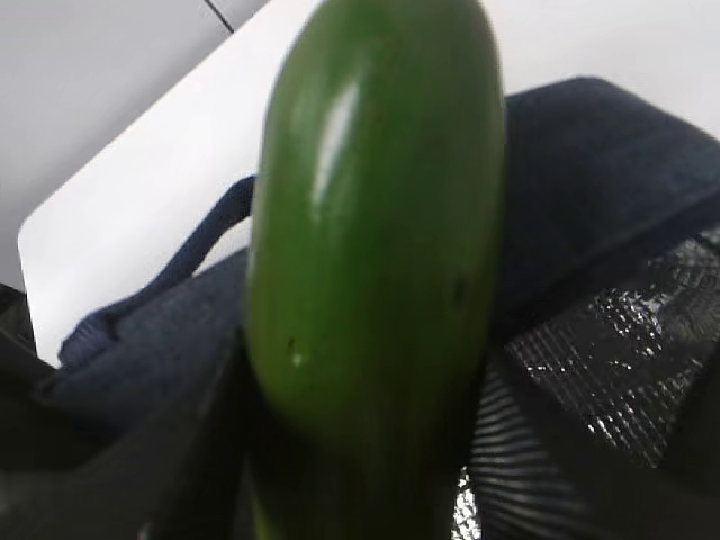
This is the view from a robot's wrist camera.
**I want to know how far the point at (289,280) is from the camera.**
3.5 in

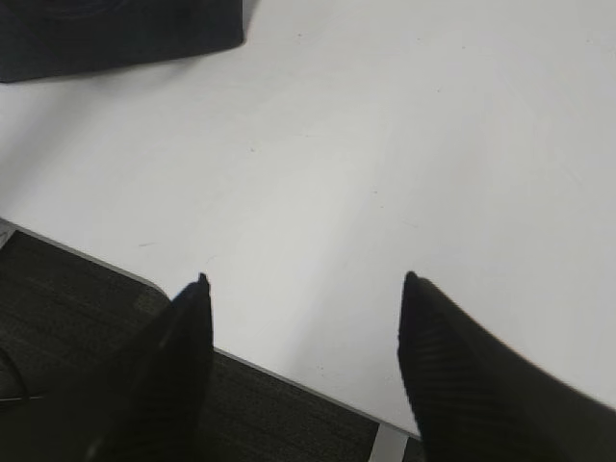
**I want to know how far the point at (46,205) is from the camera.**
15.4 in

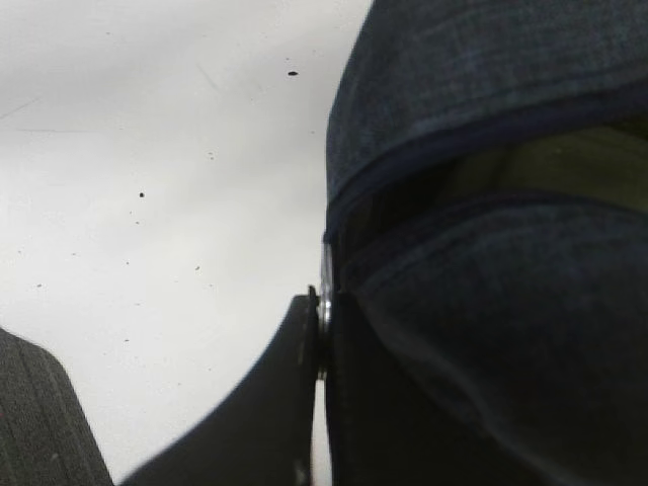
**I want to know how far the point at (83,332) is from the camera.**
11.2 in

